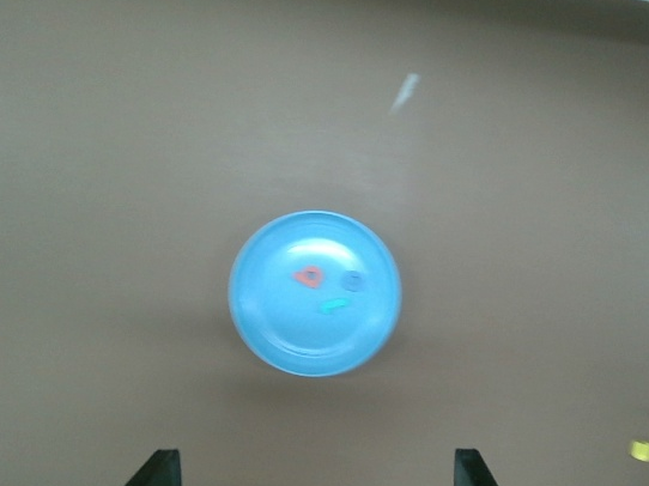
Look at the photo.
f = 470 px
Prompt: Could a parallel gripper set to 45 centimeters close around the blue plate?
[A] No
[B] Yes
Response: B

